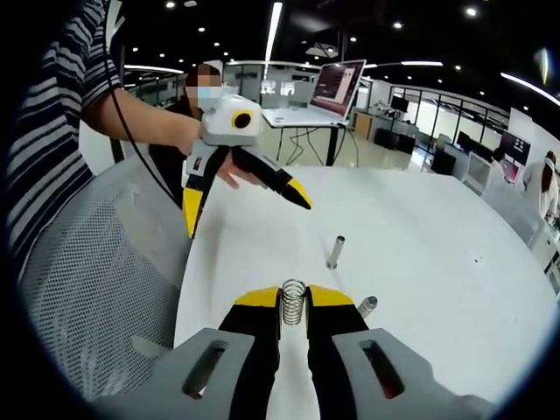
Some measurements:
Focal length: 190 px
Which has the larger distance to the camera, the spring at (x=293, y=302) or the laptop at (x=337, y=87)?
laptop
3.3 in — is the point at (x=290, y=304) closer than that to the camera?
no
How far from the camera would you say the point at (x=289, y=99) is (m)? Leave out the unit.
4.367
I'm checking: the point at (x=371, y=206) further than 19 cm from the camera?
yes
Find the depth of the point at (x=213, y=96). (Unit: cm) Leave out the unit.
19.4
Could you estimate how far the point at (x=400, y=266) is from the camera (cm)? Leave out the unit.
26.3
